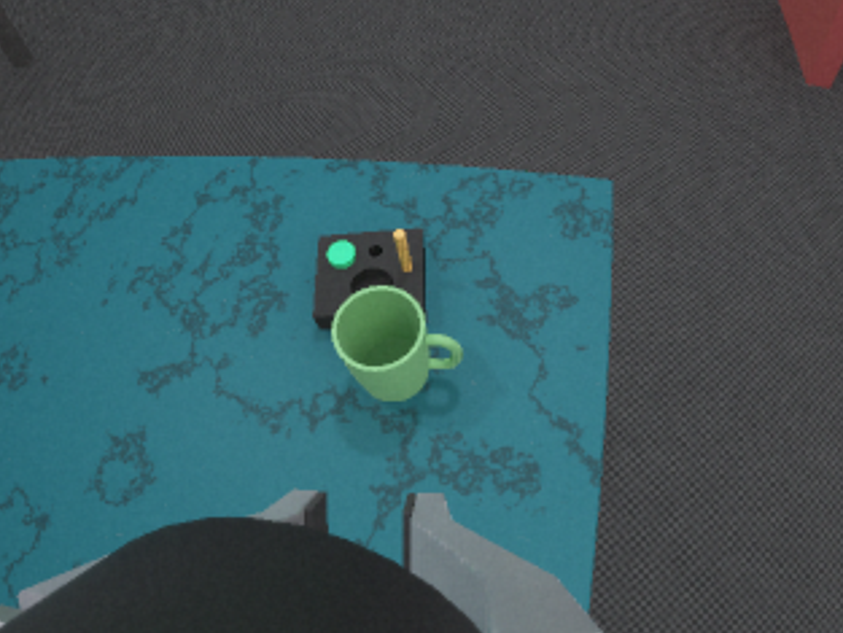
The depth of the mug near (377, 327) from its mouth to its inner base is 87 millimetres.
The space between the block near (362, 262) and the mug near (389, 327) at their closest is 10 millimetres.
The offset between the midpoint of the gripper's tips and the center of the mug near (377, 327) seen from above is 222 millimetres.
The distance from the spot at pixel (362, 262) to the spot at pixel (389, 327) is 77 millimetres.
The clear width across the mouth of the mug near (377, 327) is 72 millimetres.
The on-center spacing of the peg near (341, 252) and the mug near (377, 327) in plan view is 124 millimetres.
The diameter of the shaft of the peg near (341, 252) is 28 millimetres.
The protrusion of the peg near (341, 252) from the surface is 8 millimetres.
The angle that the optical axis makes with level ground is 62°.
